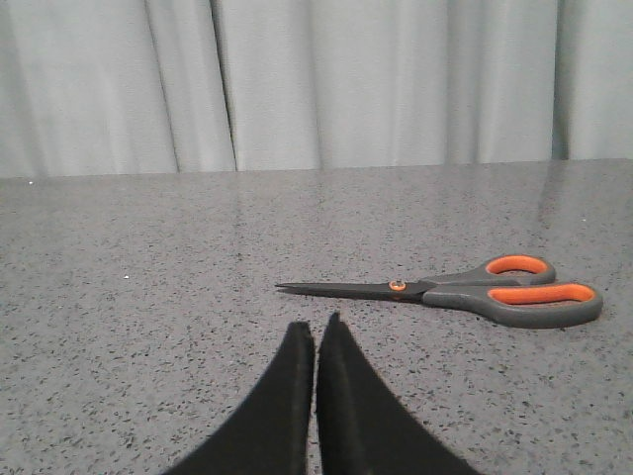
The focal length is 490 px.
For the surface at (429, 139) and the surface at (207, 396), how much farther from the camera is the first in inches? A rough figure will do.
About 14 in.
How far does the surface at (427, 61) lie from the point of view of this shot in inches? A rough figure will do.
About 22 in.
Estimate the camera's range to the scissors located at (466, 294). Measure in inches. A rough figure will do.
About 12 in.
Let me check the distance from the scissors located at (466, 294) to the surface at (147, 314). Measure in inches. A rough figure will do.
About 8 in.
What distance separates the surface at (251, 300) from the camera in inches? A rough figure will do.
About 13 in.
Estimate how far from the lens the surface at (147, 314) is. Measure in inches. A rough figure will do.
About 12 in.
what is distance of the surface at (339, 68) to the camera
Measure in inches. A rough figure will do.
About 24 in.
